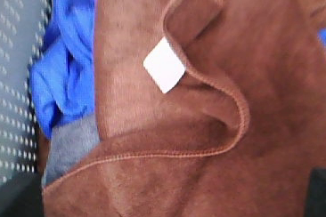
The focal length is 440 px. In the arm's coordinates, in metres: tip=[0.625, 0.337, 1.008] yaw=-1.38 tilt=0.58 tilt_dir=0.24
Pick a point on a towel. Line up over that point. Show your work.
Towel: at (193, 159)
Where the gripper would land: (174, 192)
Offset right in the image ≈ 0.012 m
Offset up in the image ≈ 0.020 m
Image right, in the arm's axes = (cos(yaw), sin(yaw)) = (cos(-1.38), sin(-1.38)) = (0.190, -0.982)
Image up, in the arm's axes = (-sin(yaw), cos(yaw)) = (0.982, 0.190)
Move = offset right × image right + offset up × image up = 0.012 × (0.190, -0.982) + 0.020 × (0.982, 0.190) = (0.022, -0.008) m
Target = tip + move = (0.625, 0.337) + (0.022, -0.008) = (0.647, 0.329) m
Distance to move = √(0.022² + (-0.008)²) = 0.023 m
Lined up to begin with (within 0.02 m)? 0.023 ≥ 0.02, so no
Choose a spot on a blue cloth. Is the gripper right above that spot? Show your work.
Blue cloth: at (68, 63)
Where the gripper would land: (174, 192)
Offset right in the image ≈ -0.087 m
Offset up in the image ≈ 0.099 m
Image right, in the arm's axes = (cos(yaw), sin(yaw)) = (cos(-1.38), sin(-1.38)) = (0.190, -0.982)
Image up, in the arm's axes = (-sin(yaw), cos(yaw)) = (0.982, 0.190)
Move = offset right × image right + offset up × image up = -0.087 × (0.190, -0.982) + 0.099 × (0.982, 0.190) = (0.081, 0.104) m
Target = tip + move = (0.625, 0.337) + (0.081, 0.104) = (0.706, 0.441) m
Distance to move = √(0.081² + 0.104²) = 0.132 m
Lined up (within 0.02 m)? 0.132 ≥ 0.02, so no
